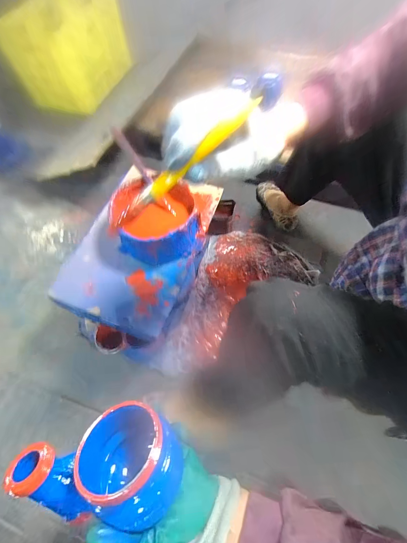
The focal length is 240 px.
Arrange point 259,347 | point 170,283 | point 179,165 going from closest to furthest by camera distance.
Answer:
point 179,165
point 259,347
point 170,283

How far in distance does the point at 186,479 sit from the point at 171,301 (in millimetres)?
277

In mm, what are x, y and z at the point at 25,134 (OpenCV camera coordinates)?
(-737, -566, 1006)

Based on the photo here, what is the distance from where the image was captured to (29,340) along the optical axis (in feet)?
2.298

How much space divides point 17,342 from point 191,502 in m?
0.687

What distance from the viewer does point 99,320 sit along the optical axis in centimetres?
47.9

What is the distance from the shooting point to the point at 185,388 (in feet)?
2.049

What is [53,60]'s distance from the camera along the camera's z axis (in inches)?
38.11

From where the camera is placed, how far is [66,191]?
3.417 feet

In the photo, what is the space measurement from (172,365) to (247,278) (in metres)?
0.325

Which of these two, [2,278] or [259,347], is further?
[2,278]

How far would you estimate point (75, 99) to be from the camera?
4.059ft

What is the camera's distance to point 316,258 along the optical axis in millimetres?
755

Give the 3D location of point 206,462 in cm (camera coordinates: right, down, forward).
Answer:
(0.6, 43.0, 54.6)

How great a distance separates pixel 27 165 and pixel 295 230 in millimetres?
1185

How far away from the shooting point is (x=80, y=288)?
0.503 meters

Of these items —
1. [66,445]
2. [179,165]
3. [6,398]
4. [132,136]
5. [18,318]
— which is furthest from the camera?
[132,136]

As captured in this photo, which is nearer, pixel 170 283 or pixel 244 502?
pixel 244 502

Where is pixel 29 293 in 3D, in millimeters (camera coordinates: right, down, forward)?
(-541, 70, 757)

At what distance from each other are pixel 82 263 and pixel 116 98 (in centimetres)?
87.9

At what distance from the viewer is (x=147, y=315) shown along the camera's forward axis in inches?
18.49

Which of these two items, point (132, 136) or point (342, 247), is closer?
point (342, 247)

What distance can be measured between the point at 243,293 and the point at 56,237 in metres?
0.696
